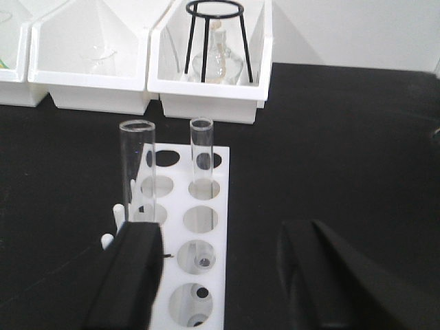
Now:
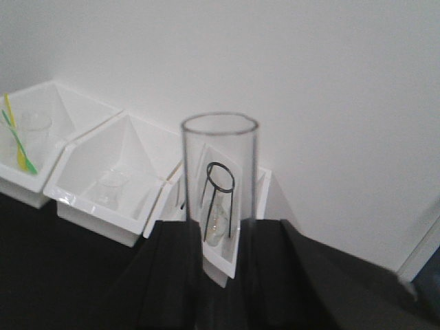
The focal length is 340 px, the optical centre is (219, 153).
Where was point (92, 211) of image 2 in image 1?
[86, 82]
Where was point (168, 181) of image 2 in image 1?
[155, 28]
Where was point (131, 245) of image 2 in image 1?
[143, 111]
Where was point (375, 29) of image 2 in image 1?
out of view
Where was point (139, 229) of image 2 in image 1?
[141, 84]
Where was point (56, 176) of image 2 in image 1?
[34, 58]
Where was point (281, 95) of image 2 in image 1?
out of view
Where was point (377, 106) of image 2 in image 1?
out of view
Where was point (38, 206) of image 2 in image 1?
[33, 104]
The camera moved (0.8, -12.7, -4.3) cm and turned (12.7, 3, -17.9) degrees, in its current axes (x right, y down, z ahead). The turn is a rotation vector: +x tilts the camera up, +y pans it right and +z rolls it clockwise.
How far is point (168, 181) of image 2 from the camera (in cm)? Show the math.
Match in image 1: (155, 28)
Lens distortion: small
With the camera's turn undone = (155, 28) rotated by (-12.7, -3, 17.9) degrees = (169, 91)
Parallax in y = 91 − 181 = -90 px
Pixels from centre = 91 − 153 = -62 px
Depth = (focal length × move down − pixels from centre × move ahead) / parallax = (340 × (-12.7) − (-62) × (-4.3)) / (-90) = (-4318 − 266.6) / (-90) = -4584.6 / (-90) = 50.9 cm
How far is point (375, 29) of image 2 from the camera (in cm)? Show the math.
Match in image 1: out of view, so can't triangulate
Estimated depth ≈ 52.3 cm
